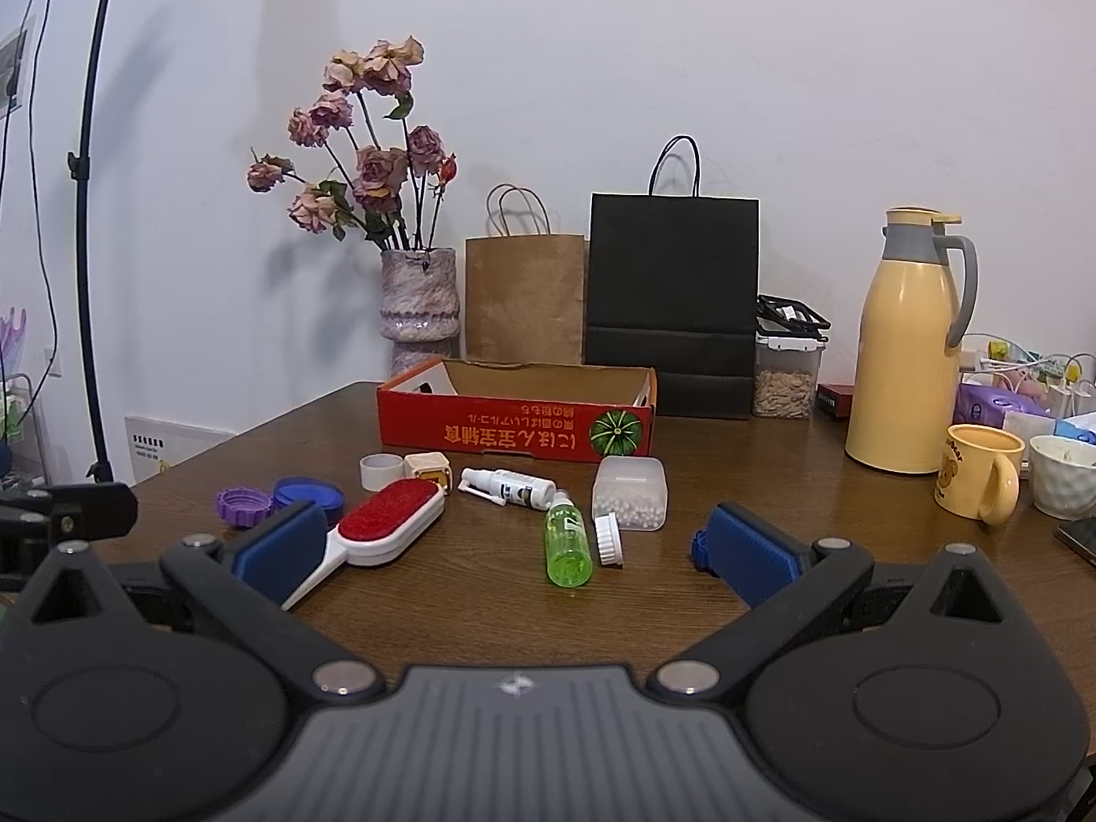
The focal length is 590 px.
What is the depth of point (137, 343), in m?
1.231
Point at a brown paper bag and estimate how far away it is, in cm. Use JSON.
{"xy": [524, 284], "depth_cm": 91.9}
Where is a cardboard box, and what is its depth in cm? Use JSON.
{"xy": [546, 411], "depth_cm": 64.6}
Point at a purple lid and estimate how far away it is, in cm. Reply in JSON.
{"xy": [240, 507], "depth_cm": 45.6}
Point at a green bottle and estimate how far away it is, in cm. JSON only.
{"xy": [567, 550], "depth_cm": 39.6}
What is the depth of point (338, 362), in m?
1.099
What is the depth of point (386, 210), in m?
0.841
